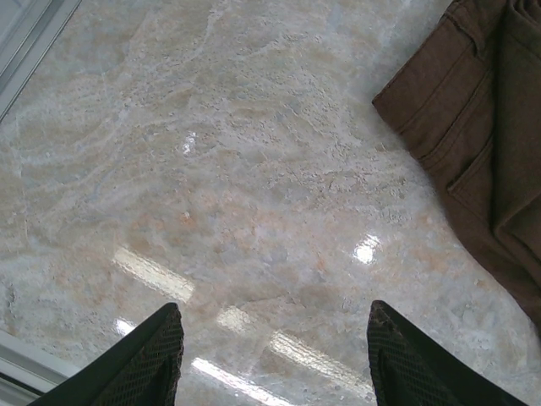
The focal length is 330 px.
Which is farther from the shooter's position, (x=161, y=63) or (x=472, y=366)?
(x=472, y=366)

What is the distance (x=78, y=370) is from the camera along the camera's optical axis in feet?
0.835

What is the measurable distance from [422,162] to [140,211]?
9.07 inches

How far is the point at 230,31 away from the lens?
0.898 feet

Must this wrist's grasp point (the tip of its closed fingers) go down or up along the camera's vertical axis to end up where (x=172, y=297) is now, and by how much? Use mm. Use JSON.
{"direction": "down", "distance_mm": 40}

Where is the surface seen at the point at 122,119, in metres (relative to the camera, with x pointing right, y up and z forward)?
(-0.116, 0.068, 0.261)

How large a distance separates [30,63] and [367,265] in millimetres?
317

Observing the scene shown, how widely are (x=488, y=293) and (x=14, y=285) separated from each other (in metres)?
0.398

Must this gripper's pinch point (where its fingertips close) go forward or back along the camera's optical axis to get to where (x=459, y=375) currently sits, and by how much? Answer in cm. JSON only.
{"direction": "back", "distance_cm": 3.9}

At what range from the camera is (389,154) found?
0.290m

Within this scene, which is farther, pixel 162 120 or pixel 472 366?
pixel 472 366

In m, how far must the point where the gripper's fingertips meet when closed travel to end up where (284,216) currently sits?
0.184

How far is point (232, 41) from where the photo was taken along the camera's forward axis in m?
0.274

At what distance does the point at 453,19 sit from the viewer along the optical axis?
10.40 inches

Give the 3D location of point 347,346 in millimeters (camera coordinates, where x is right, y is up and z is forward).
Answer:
(67, -120, 283)

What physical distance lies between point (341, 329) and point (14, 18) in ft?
1.192

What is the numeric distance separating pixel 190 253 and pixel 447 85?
0.245 meters

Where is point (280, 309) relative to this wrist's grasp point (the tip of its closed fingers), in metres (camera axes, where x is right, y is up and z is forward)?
(0.007, -0.053, 0.180)

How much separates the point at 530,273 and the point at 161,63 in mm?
352

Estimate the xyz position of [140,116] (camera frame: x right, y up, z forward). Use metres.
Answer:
(-0.103, 0.072, 0.263)

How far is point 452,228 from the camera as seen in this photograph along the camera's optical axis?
29.6 cm

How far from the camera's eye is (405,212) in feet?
0.956

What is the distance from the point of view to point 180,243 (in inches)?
10.47

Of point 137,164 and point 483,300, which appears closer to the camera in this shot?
point 137,164

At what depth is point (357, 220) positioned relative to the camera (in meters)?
0.286
